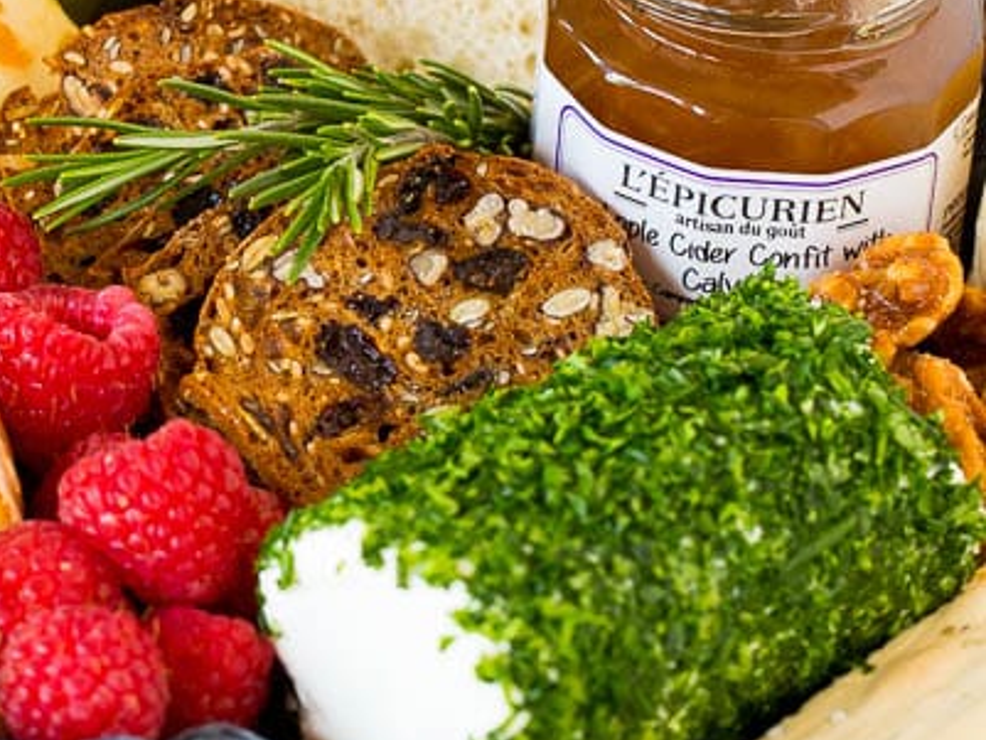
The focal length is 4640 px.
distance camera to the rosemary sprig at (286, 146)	0.64 metres.
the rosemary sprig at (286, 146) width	0.03 metres.
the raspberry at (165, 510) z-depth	0.58 metres.
